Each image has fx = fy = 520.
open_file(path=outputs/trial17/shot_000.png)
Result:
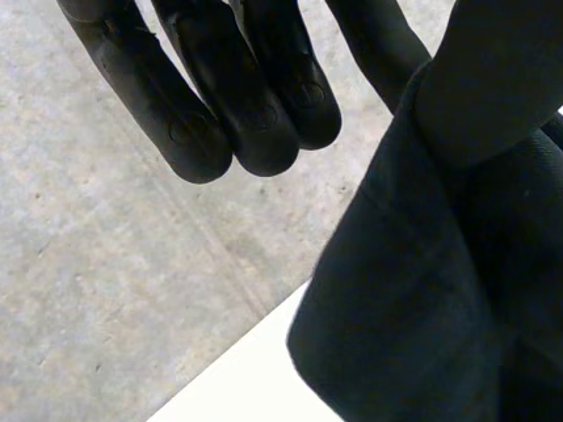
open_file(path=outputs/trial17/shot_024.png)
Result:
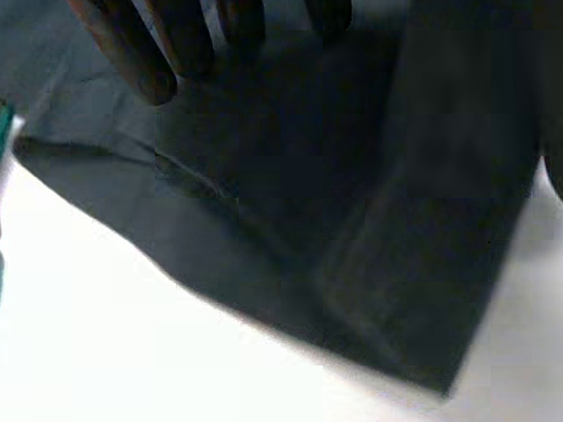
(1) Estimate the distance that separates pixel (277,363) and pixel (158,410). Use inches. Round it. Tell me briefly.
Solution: Roughly 2 inches in a straight line.
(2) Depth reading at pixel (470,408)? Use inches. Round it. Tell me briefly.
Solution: Somewhere near 6 inches.
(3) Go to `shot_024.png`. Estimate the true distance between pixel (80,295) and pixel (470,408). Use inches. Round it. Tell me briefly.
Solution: It comes to 7 inches.
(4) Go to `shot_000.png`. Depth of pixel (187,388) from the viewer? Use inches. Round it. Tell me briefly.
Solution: Around 29 inches.
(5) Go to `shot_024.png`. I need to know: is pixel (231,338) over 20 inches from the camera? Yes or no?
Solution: No
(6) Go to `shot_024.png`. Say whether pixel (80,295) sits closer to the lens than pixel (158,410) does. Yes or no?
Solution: No
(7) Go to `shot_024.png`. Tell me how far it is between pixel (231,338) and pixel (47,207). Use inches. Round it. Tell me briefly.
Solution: About 5 inches apart.
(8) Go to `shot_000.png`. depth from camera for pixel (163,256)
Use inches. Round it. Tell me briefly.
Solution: Close to 28 inches.
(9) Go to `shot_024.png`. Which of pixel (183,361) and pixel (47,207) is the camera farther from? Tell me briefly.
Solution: Pixel (47,207) lies farther out.
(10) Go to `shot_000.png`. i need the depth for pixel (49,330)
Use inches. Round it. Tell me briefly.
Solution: I'd estimate 26 inches.
